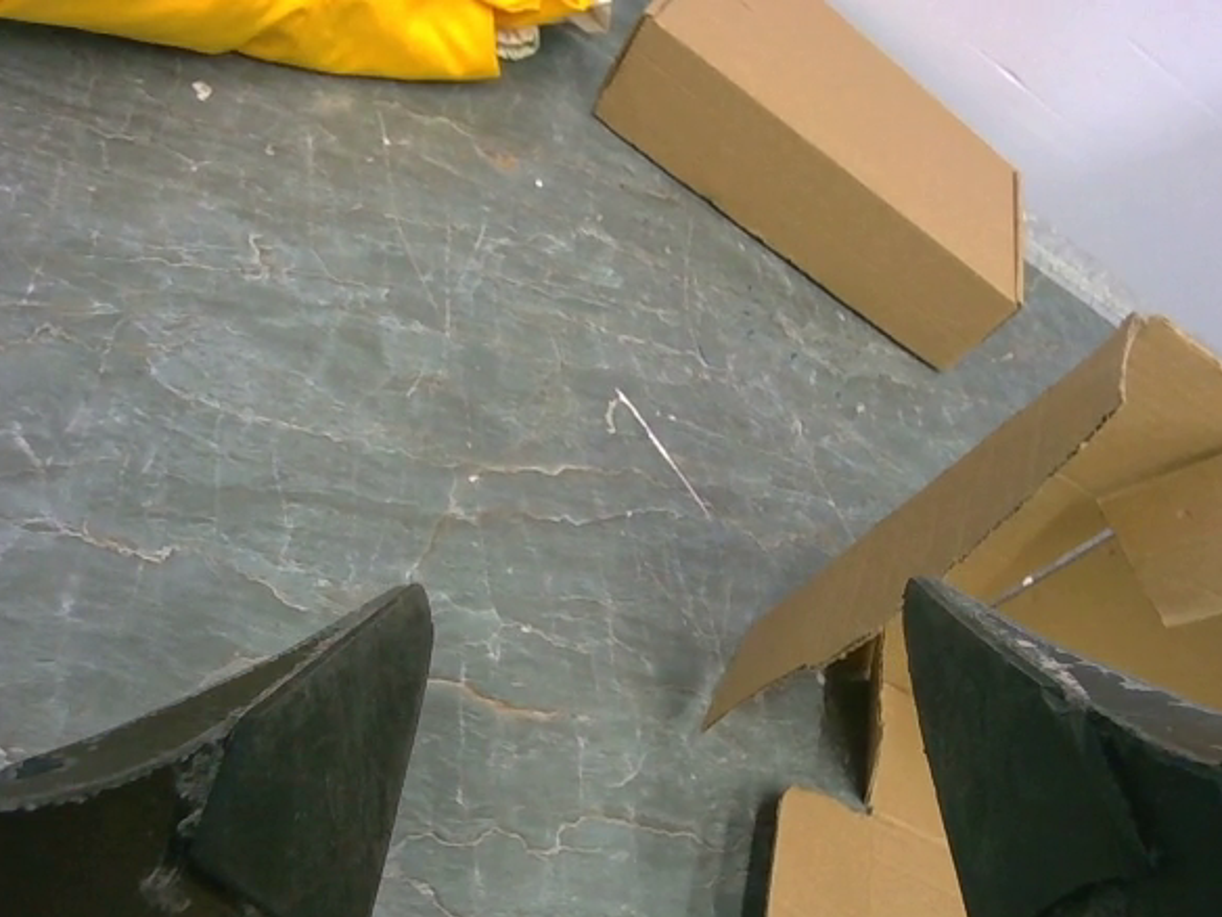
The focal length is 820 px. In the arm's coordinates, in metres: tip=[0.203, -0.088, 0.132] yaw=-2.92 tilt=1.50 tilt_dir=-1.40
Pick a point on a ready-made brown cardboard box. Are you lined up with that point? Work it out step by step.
Ready-made brown cardboard box: at (1156, 449)
Going straight down, the gripper lands at: (436, 780)
Gap right in the image ≈ 0.153 m
Gap up in the image ≈ 0.076 m
Image right, in the arm's axes = (cos(yaw), sin(yaw)) = (cos(-2.92), sin(-2.92)) = (-0.976, -0.220)
Image up, in the arm's axes = (-sin(yaw), cos(yaw)) = (0.220, -0.976)
Move = gap right × image right + gap up × image up = 0.153 × (-0.976, -0.220) + 0.076 × (0.220, -0.976) = (-0.133, -0.108) m
Goal = tip + move = (0.203, -0.088) + (-0.133, -0.108) = (0.070, -0.196) m
Distance to move = √((-0.133)² + (-0.108)²) = 0.171 m
Lined up (within 0.02 m)? 0.171 ≥ 0.02, so no
